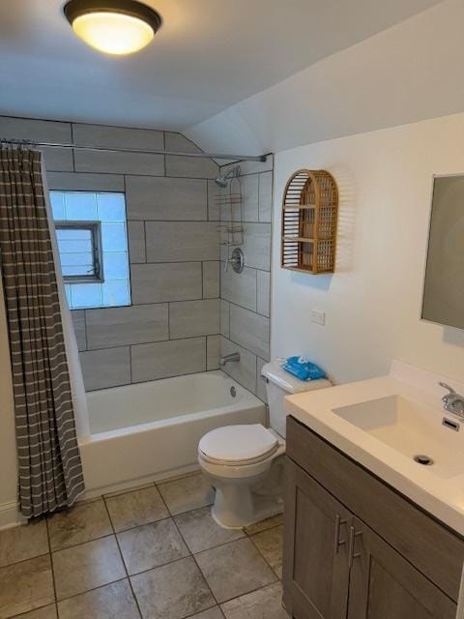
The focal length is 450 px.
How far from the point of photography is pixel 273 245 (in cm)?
282

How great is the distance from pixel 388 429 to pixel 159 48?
1.71 metres

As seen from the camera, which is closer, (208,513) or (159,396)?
(208,513)

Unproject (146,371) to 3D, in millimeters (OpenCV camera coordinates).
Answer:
(-667, 486, 3498)

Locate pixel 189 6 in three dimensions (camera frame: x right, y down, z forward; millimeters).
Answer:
(-128, -920, 1361)

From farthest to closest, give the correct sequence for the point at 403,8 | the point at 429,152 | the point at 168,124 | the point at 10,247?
1. the point at 168,124
2. the point at 10,247
3. the point at 429,152
4. the point at 403,8

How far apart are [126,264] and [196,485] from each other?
1.62 meters

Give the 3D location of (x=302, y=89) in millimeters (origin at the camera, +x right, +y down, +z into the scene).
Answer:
(312, -980, 1999)

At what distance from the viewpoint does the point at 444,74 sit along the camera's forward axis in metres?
1.49

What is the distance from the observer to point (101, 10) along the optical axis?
4.33 ft

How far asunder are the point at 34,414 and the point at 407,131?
2.23 m

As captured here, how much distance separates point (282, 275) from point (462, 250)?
1275 mm

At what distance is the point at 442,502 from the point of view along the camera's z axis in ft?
3.70

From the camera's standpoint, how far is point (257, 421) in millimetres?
3092

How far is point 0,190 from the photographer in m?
2.17

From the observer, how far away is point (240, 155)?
3051 millimetres

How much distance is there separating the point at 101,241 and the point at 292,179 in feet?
5.05

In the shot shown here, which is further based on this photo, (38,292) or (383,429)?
(38,292)

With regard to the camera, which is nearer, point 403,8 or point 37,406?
point 403,8

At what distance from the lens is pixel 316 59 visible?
5.75 ft

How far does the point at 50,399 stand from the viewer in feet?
7.95

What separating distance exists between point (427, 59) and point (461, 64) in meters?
0.11

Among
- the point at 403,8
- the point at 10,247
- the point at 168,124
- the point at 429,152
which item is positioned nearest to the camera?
the point at 403,8
